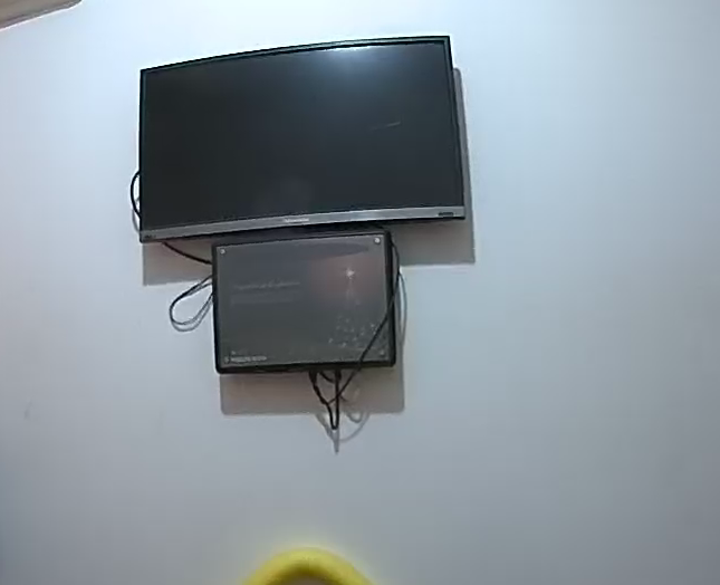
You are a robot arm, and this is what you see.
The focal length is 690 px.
depth at the surface at (611, 341): 148 cm.
real distance the surface at (351, 433) to the surface at (36, 231): 94 cm.
viewer distance to the surface at (351, 433): 150 cm.
camera range to the surface at (12, 0): 163 cm.
camera depth of the surface at (681, 47): 154 cm.
range to the surface at (445, 193): 147 cm.
the surface at (108, 82) depth (from camera): 165 cm.
